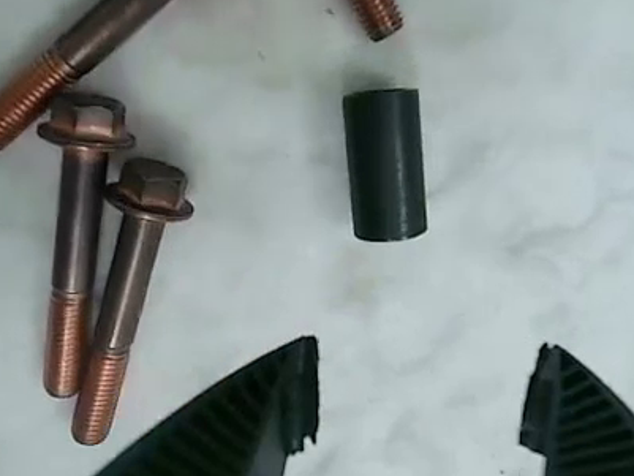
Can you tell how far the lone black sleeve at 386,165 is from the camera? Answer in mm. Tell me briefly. The lone black sleeve at 386,165 has a depth from the camera of 160 mm.
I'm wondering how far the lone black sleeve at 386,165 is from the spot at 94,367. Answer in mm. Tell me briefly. The distance from the spot at 94,367 to the lone black sleeve at 386,165 is 86 mm.
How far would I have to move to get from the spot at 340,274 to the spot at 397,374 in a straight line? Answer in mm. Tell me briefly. From the spot at 340,274 to the spot at 397,374 it is 33 mm.
